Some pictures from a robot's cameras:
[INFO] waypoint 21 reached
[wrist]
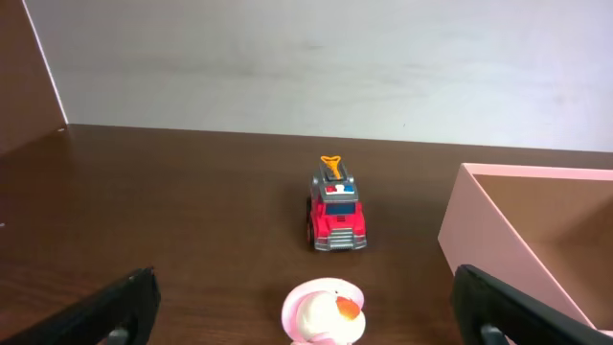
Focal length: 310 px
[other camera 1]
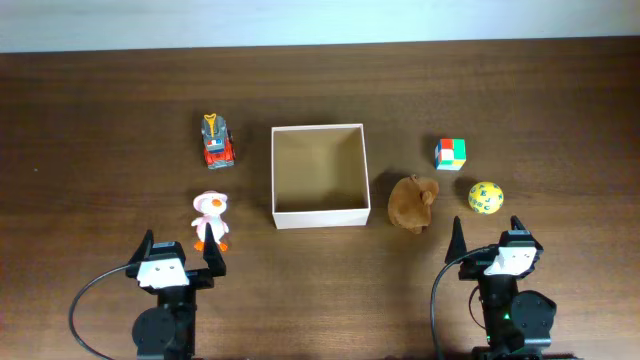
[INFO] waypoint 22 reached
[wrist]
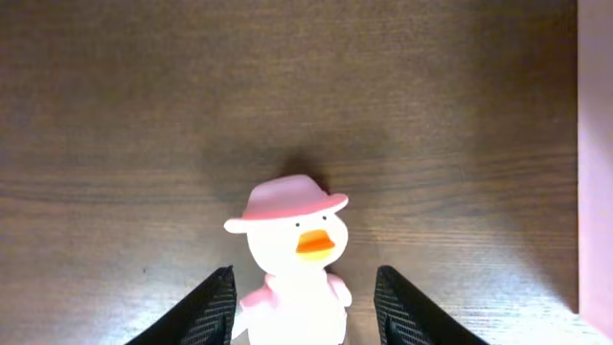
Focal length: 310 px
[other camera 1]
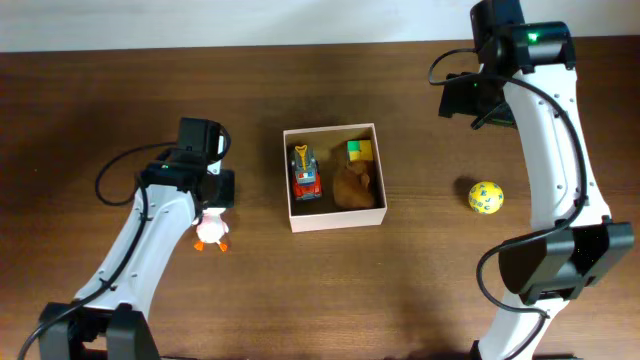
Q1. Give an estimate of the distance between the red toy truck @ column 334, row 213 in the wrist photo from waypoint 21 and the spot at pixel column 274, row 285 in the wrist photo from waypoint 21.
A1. 3.8 inches

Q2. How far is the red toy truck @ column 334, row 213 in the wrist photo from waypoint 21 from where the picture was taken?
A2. 13.2 inches

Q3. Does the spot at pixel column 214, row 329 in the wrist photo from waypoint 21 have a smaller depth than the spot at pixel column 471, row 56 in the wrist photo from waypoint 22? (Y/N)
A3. N

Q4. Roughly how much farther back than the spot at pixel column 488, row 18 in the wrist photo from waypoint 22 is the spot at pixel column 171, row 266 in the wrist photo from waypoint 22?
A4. 1.4 inches

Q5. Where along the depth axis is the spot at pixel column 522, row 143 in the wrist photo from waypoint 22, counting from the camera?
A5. 7.0 inches

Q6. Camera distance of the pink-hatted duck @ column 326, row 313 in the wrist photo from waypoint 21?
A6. 9.0 inches

